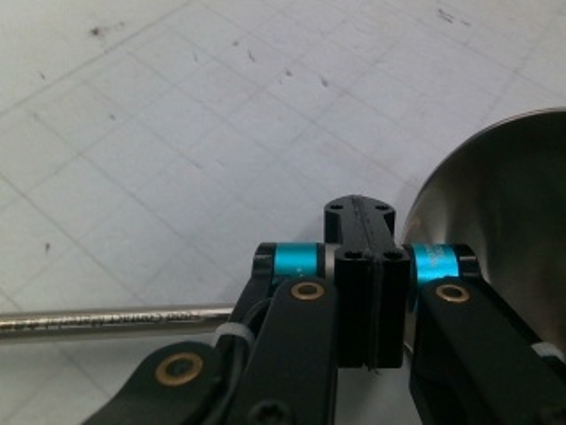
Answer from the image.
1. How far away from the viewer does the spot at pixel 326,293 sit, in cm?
It's about 6.8cm away.
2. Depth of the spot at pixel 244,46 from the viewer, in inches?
The spot at pixel 244,46 sits about 6.0in away.
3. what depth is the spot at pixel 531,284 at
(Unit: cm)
The spot at pixel 531,284 sits about 9.3cm away.
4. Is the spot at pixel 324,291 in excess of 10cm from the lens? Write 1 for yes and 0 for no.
0
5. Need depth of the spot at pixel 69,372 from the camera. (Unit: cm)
That's 9.5cm.
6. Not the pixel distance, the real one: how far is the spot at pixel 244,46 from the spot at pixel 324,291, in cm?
Roughly 11.7cm in a straight line.
